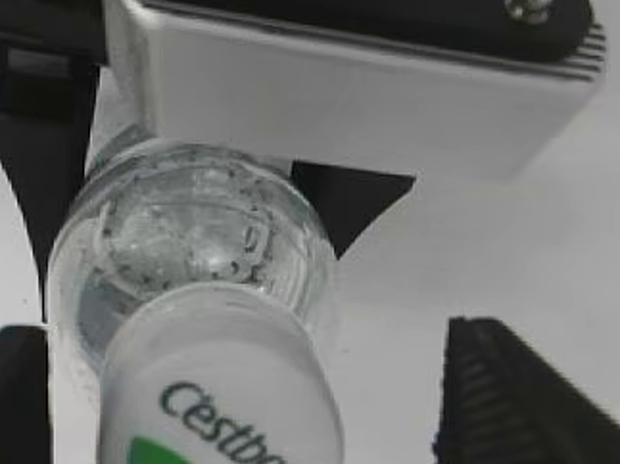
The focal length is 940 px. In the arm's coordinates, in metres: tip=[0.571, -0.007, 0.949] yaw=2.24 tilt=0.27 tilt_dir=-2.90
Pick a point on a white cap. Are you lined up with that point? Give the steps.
White cap: pixel (217, 451)
Where the gripper would land: (253, 391)
Offset right in the image ≈ -0.006 m
Offset up in the image ≈ -0.004 m
Image right, in the arm's axes = (cos(yaw), sin(yaw)) = (cos(2.24), sin(2.24)) = (-0.620, 0.784)
Image up, in the arm's axes = (-sin(yaw), cos(yaw)) = (-0.784, -0.620)
Move = offset right * image right + offset up * image up = -0.006 * (-0.620, 0.784) + (-0.004) * (-0.784, -0.620) = (0.007, -0.002) m
Goal = tip + move = (0.571, -0.007) + (0.007, -0.002) = (0.578, -0.009) m
Distance to move = sqrt(0.007^2 + (-0.002)^2) = 0.007 m
Lined up (within 0.02 m)? 0.007 < 0.02, so yes
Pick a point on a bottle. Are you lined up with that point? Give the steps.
Bottle: pixel (189, 242)
Where the gripper would land: (253, 391)
Offset right in the image ≈ -0.005 m
Offset up in the image ≈ 0.007 m
Image right, in the arm's axes = (cos(yaw), sin(yaw)) = (cos(2.24), sin(2.24)) = (-0.620, 0.784)
Image up, in the arm's axes = (-sin(yaw), cos(yaw)) = (-0.784, -0.620)
Move = offset right * image right + offset up * image up = -0.005 * (-0.620, 0.784) + 0.007 * (-0.784, -0.620) = (-0.002, -0.008) m
Goal = tip + move = (0.571, -0.007) + (-0.002, -0.008) = (0.569, -0.015) m
Distance to move = sqrt((-0.002)^2 + (-0.008)^2) = 0.008 m
Lined up (within 0.02 m)? 0.008 < 0.02, so yes
